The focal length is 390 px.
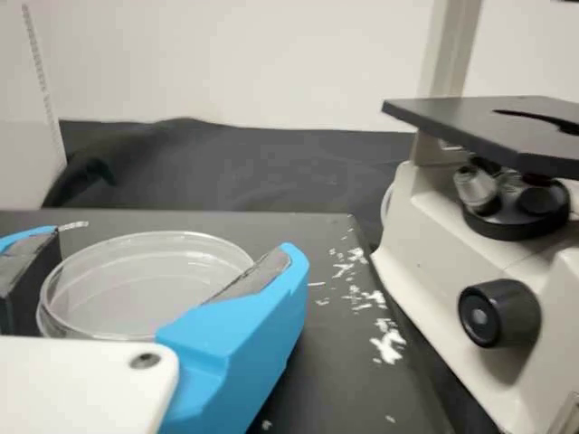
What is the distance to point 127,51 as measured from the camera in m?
1.041

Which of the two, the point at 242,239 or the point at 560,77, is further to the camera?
the point at 560,77

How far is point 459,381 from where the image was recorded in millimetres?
324

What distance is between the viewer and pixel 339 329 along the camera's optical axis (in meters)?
0.181

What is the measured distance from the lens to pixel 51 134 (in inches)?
22.18

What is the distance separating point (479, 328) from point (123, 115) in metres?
1.100

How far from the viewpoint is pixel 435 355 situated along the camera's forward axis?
34.7 cm

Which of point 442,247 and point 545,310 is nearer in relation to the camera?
point 545,310

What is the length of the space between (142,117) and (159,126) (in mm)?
234

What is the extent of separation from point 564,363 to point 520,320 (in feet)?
0.109

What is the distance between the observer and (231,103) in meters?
1.089

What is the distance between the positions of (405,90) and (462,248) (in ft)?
2.698

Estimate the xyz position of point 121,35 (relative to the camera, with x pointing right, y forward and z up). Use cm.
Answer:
(-43.3, 102.5, 46.5)

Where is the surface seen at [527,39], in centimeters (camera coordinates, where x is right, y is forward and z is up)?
(55.3, 92.7, 41.2)

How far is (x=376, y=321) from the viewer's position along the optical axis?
186 mm

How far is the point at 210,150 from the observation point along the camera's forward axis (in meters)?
0.871

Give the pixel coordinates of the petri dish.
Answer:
(137,285)

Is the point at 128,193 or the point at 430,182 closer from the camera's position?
the point at 430,182
